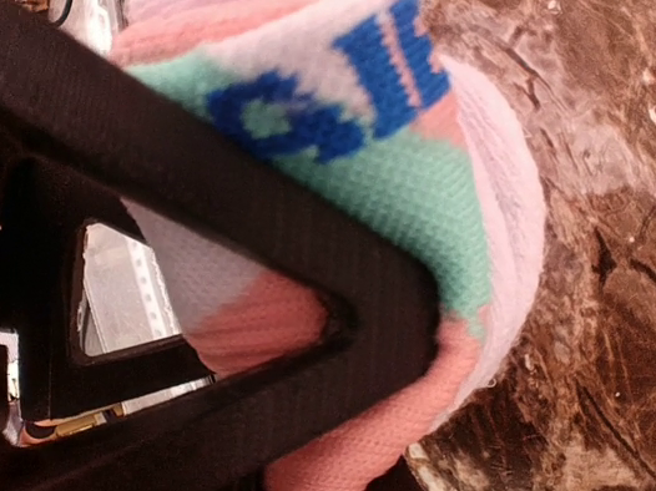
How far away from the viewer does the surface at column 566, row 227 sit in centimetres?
approximately 5.6 cm
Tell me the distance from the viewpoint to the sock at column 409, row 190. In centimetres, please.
approximately 4.9 cm
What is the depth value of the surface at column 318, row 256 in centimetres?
approximately 5.0 cm
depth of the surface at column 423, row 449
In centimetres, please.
approximately 9.0 cm
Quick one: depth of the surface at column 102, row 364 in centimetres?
approximately 8.8 cm
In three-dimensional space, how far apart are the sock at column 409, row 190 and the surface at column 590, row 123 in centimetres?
approximately 2.8 cm
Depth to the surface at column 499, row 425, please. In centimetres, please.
approximately 7.3 cm
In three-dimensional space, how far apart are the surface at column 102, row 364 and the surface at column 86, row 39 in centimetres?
approximately 27.6 cm
